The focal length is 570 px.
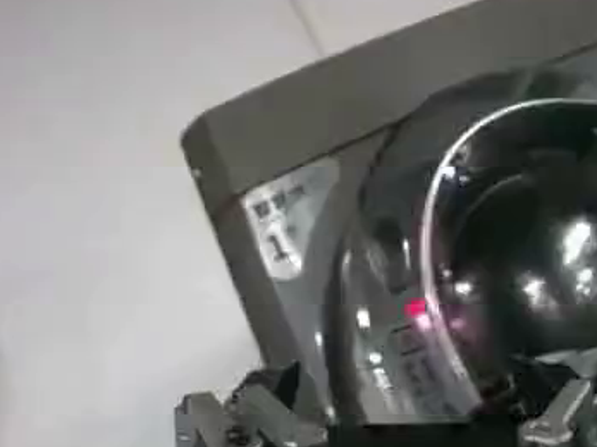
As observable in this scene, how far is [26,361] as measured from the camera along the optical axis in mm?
1320

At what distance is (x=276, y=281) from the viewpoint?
0.64m

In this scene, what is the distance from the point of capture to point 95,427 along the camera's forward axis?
124.1 centimetres

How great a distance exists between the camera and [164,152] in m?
1.51

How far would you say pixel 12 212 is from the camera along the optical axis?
1484 mm

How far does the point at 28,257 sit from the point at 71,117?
0.39 m

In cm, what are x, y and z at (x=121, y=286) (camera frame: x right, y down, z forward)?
(-39.7, 14.5, 136.7)

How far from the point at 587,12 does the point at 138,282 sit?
107.4cm

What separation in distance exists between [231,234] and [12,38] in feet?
4.47

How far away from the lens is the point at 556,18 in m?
0.74

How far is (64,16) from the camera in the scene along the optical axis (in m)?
1.74

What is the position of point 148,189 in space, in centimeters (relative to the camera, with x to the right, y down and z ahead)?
(-36.0, -8.2, 146.8)

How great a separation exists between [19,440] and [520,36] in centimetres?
122.6

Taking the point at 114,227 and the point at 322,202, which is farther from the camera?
the point at 114,227

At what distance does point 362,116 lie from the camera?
28.14 inches

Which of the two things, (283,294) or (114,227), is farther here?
(114,227)

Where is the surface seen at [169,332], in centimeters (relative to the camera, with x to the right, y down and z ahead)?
(-27.9, 24.3, 130.7)

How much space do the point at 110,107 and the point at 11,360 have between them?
671 millimetres

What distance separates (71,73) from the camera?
164.7 cm

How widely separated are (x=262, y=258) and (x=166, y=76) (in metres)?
1.09
